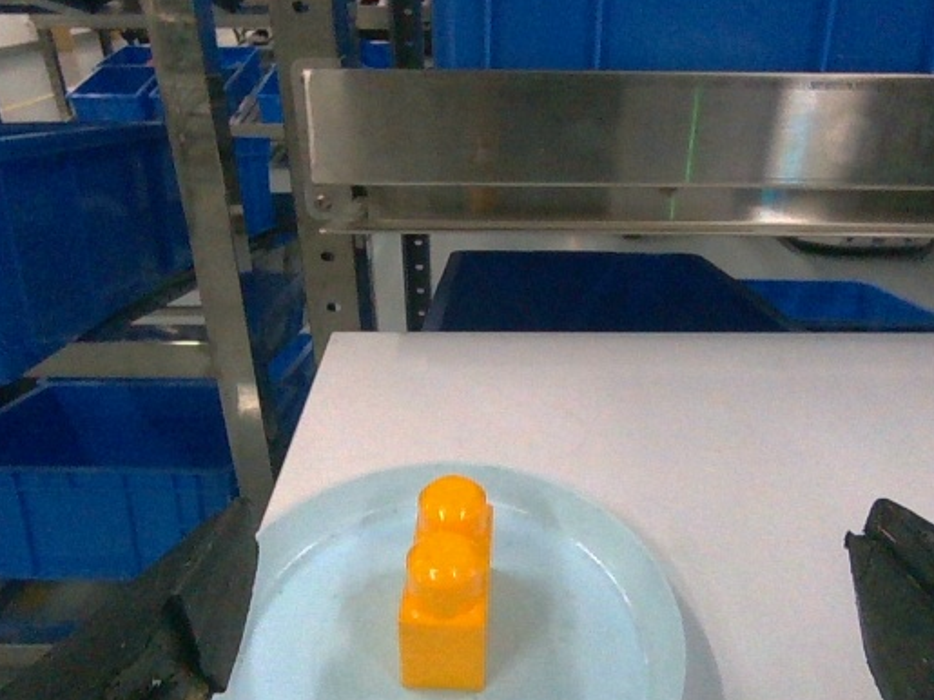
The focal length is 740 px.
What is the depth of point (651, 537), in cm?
34.8
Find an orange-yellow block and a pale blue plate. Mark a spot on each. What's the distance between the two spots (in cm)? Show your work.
Orange-yellow block: pixel (441, 612), depth ≈ 25.1 cm
Pale blue plate: pixel (617, 646), depth ≈ 28.8 cm
Difference in the image plane ≈ 7.2 cm
Depth difference = 28.8 − 25.1 = 3.7 cm
Distance = √(difference in the image plane² + depth difference²) = √(7.2² + 3.7²) = 8.1 cm
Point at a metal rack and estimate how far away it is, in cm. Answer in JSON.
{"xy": [198, 194], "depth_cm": 59.5}
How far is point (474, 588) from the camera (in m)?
0.252
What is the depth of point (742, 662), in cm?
28.7
